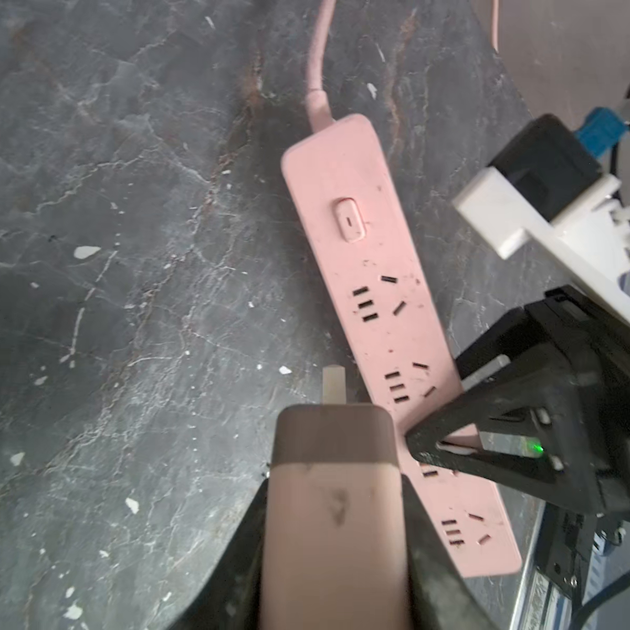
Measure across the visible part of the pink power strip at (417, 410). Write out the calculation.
Real span ≈ 22.3 cm
Edge pixels: (322, 130), (474, 576)
Apparent span = sqrt((474 - 322)^2 + (576 - 130)^2) = 471 px
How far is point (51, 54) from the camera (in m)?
0.148
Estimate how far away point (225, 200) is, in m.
0.183
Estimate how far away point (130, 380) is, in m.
0.151
